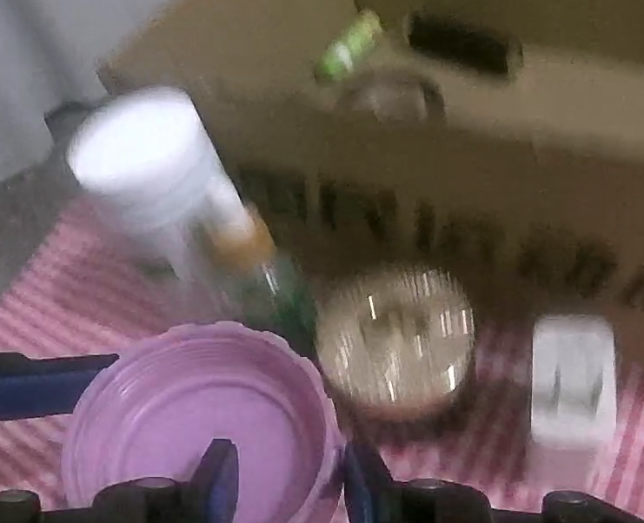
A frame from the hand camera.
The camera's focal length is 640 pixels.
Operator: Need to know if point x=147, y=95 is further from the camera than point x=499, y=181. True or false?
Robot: true
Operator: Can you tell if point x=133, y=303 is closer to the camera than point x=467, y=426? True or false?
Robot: false
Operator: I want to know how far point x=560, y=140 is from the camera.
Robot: roughly 6.8 inches
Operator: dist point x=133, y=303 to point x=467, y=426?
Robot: roughly 6.9 inches
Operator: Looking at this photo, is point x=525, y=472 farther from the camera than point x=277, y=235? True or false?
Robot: false
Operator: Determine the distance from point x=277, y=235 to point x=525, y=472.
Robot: roughly 5.7 inches
